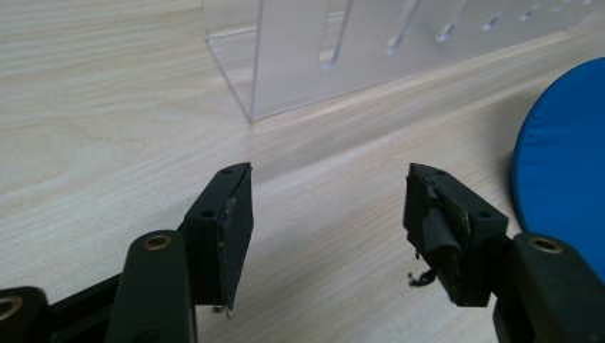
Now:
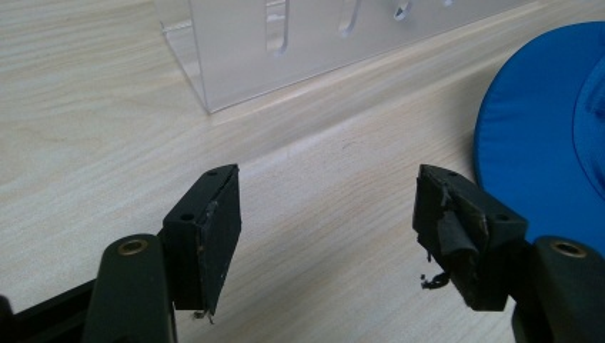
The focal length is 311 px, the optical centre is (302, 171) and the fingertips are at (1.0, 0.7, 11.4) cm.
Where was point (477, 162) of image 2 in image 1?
[515, 185]
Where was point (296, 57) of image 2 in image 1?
[342, 71]
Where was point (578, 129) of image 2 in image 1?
out of view
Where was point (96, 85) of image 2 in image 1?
[140, 86]
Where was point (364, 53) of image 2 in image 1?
[402, 72]
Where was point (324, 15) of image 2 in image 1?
[376, 31]
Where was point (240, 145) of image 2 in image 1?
[282, 154]
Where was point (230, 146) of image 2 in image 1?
[272, 155]
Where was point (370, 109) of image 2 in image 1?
[407, 126]
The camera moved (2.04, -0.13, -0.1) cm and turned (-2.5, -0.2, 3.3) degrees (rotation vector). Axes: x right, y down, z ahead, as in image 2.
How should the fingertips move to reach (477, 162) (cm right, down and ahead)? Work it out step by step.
In image 1: (515, 185)
Lens distortion: small
Corrected for the turn = (515, 185) rotated by (2.5, 0.2, -3.3) degrees = (517, 159)
Parallax in x = 517 - 477 = 40 px
Pixels from centre = 517 - 302 = 215 px
Depth = (focal length * move right - pixels from centre * move ahead) / parallax = (311 * 2.04 - 215 * (-0.1)) / 40 = (634.44 - (-21.5)) / 40 = 655.94 / 40 = 16.4 cm
Right of the camera = (x - centre x) * depth / focal length = (477 - 302) * 16.4 / 311 = 9.2 cm
Down from the camera = (y - centre y) * depth / focal length = (162 - 171) * 16.4 / 311 = -0.5 cm
From the fingertips = (right, down, depth) - fingertips = (9.2, -0.5, 16.4) - (1.0, 0.7, 11.4) = (8.2, -1.2, 5.0) cm
Between the fingers? no
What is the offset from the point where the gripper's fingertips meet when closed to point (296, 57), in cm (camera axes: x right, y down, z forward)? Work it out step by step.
In image 1: (342, 71)
Lens distortion: small
Corrected for the turn = (342, 71) rotated by (2.5, 0.2, -3.3) degrees = (337, 54)
Parallax in x = 337 - 296 = 41 px
Pixels from centre = 337 - 302 = 35 px
Depth = (focal length * move right - pixels from centre * move ahead) / parallax = (311 * 2.04 - 35 * (-0.1)) / 41 = (634.44 - (-3.5)) / 41 = 637.94 / 41 = 15.6 cm
Right of the camera = (x - centre x) * depth / focal length = (296 - 302) * 15.6 / 311 = -0.3 cm
Down from the camera = (y - centre y) * depth / focal length = (57 - 171) * 15.6 / 311 = -5.7 cm
From the fingertips = (right, down, depth) - fingertips = (-0.3, -5.7, 15.6) - (1.0, 0.7, 11.4) = (-1.3, -6.4, 4.2) cm
Between the fingers? no
